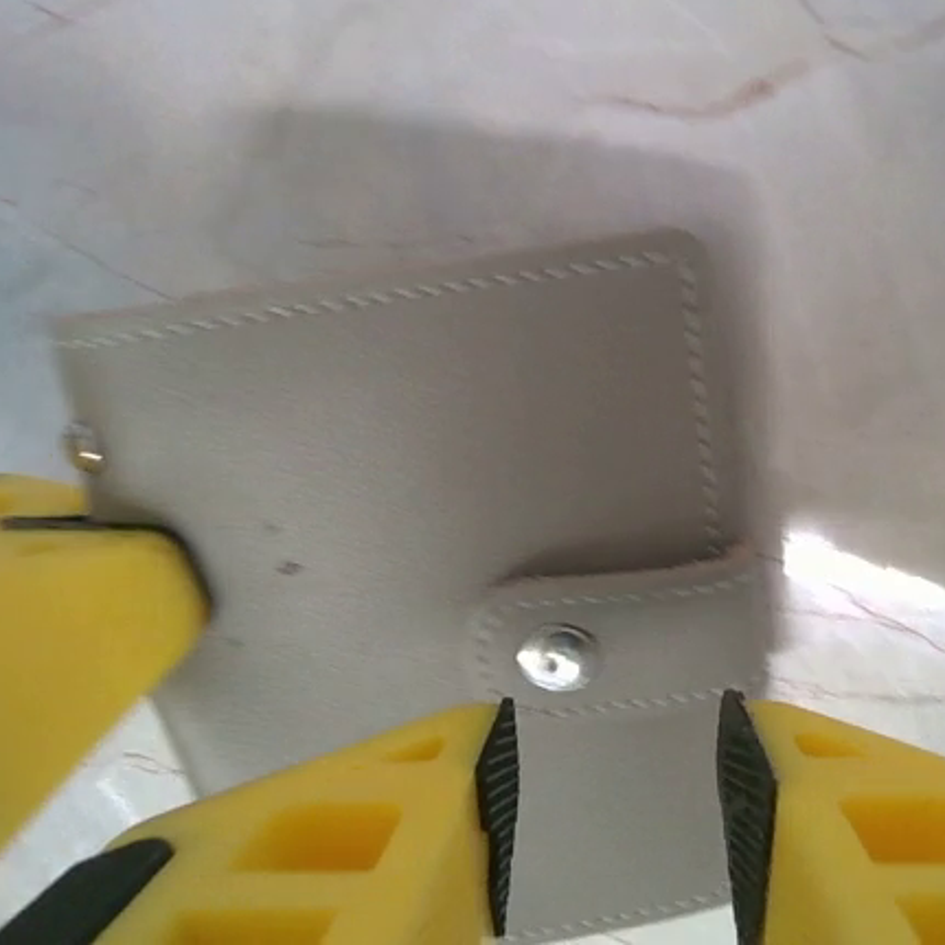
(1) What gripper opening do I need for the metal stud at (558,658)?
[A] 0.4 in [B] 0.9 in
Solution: A
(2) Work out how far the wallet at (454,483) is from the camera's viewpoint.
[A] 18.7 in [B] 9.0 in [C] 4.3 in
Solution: C
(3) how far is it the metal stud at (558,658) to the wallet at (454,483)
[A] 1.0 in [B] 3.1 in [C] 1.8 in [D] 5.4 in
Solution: A
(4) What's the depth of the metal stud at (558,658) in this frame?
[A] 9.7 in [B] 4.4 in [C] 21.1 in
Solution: B
